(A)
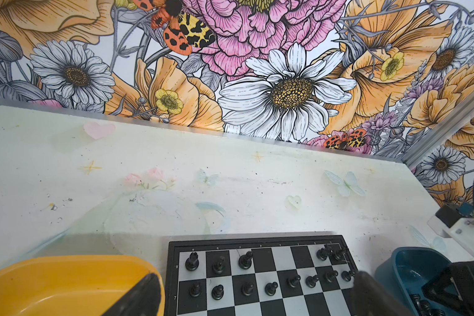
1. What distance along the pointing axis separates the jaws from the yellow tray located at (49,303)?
~8.5 centimeters
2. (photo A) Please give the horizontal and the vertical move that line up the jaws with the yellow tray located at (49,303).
left: 23.0 centimeters; down: 14.2 centimeters
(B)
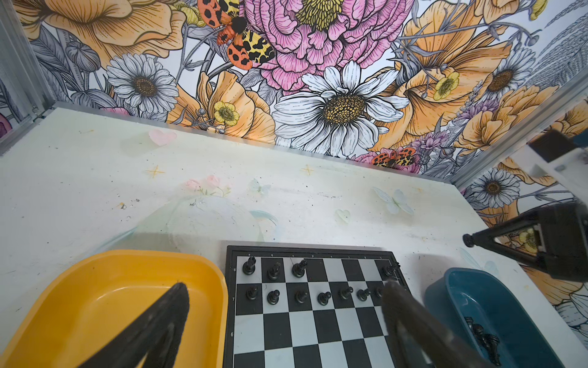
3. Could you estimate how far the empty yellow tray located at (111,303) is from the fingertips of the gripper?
~26.3 centimeters
